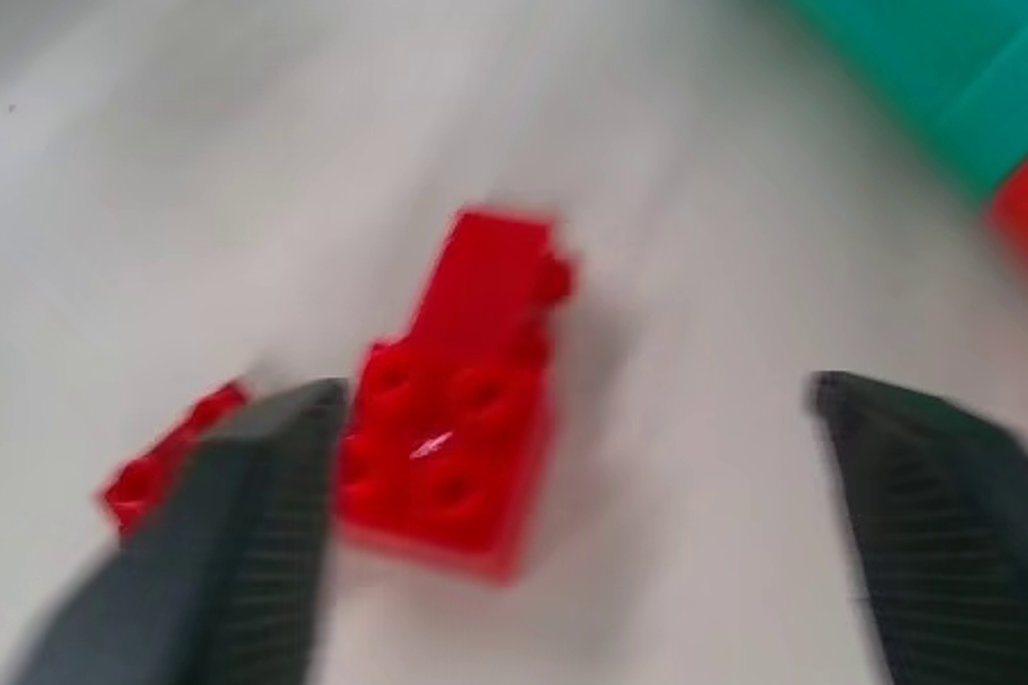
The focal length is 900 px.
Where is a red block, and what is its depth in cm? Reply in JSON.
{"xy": [442, 458], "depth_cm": 14.0}
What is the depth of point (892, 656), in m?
0.08
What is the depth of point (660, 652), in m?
0.14
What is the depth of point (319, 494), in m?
0.09
